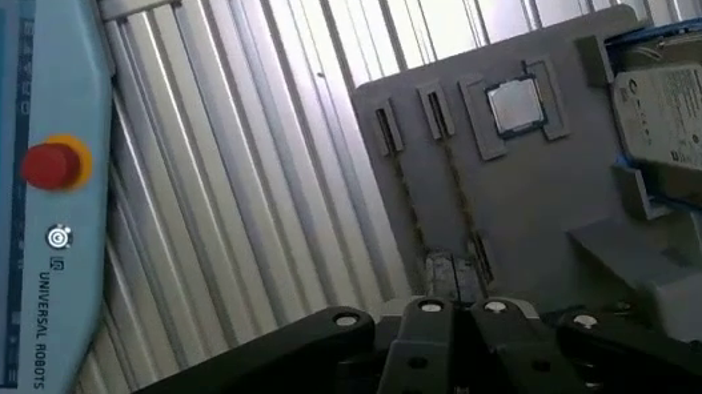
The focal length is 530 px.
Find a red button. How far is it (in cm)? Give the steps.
Position in the image: (49, 167)
Edges: (51, 143), (51, 189)
Span in pixels = 189 - 143 = 46 px
Real span: about 2.9 cm
Depth = focal length * real span / span in pixels = 530 * 2.9 / 46 = 33.4 cm
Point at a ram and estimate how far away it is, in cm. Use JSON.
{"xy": [412, 200], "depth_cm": 37.2}
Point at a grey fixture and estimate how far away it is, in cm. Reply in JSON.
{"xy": [545, 200], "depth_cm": 37.5}
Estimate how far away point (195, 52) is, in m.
0.373
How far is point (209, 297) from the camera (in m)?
0.382
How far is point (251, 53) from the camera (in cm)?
37.3
